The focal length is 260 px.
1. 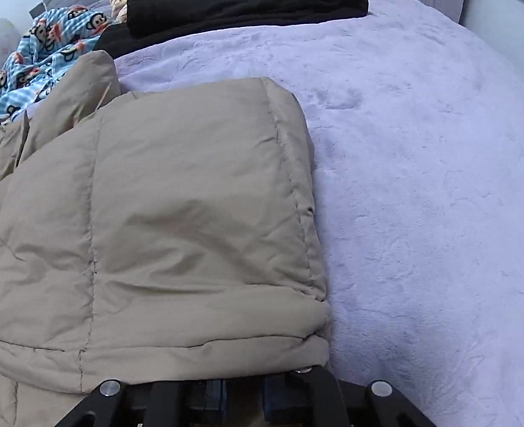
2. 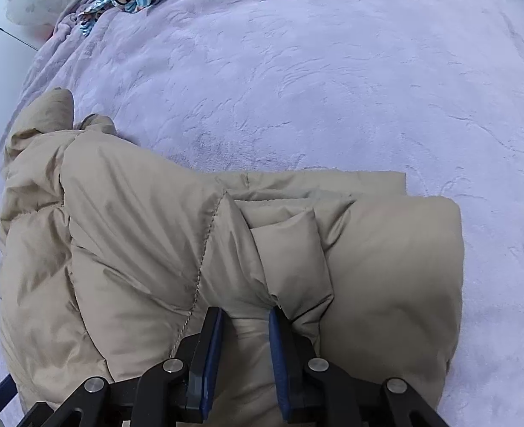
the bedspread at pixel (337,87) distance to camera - 18.8 centimeters
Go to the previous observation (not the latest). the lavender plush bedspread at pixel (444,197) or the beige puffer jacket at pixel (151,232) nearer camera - the beige puffer jacket
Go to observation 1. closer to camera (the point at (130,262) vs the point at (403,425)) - the point at (403,425)
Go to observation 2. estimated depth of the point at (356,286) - 10.7 centimeters
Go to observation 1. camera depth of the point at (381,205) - 14.1 centimeters
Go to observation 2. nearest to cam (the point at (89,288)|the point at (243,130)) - the point at (89,288)
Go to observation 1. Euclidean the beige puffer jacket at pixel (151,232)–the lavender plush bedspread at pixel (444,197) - 16.5 centimeters
